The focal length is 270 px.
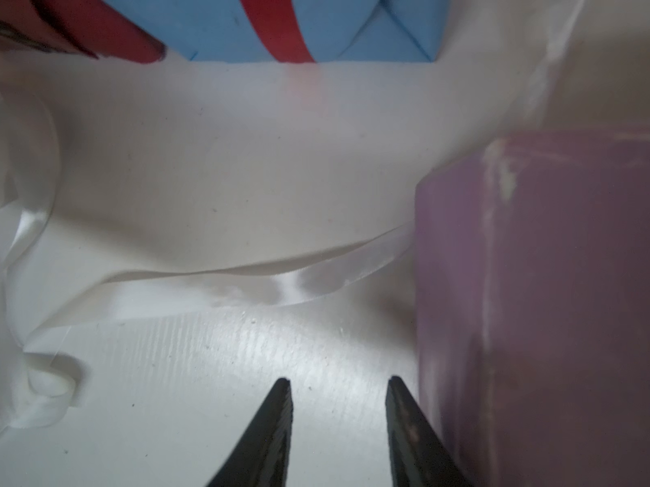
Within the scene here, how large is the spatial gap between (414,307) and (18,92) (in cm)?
28.2

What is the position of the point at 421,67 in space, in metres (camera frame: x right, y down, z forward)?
(0.050, -0.084, 0.137)

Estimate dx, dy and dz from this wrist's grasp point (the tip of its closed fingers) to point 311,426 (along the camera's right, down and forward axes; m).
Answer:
(-0.011, 0.046, 0.057)

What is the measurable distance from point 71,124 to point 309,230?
16.9 cm

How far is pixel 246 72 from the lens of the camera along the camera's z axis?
0.154 metres

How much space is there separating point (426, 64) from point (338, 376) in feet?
0.525

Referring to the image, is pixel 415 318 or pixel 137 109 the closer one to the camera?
pixel 415 318

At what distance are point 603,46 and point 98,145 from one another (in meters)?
0.279

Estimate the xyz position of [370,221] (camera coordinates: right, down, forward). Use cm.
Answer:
(2.5, -1.1, 14.4)

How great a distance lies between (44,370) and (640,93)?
36.5cm

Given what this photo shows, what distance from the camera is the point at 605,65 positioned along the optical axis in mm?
122

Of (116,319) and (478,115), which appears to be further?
(116,319)

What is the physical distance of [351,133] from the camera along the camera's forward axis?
14.4 centimetres

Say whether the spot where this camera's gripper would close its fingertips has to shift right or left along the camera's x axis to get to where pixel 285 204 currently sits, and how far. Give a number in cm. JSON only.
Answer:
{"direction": "left", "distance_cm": 2.6}

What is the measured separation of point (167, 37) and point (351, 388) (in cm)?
19.0

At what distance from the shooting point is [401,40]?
0.398 ft

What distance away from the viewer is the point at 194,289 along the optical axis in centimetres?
16.4

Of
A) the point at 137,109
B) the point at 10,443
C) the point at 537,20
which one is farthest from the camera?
the point at 10,443

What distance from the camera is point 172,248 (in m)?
0.166

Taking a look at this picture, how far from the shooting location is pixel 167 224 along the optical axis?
16.6 centimetres

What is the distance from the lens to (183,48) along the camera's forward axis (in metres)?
0.143

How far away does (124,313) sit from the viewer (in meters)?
0.174

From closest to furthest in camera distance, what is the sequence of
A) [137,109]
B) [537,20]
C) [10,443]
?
[537,20]
[137,109]
[10,443]

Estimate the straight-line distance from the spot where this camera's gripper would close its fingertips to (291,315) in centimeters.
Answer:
6.3

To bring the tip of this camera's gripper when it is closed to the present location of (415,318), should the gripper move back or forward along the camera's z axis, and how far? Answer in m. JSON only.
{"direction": "forward", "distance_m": 0.045}

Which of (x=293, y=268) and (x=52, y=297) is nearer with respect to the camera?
(x=293, y=268)

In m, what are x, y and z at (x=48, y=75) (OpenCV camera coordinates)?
(-0.178, -0.101, 0.181)
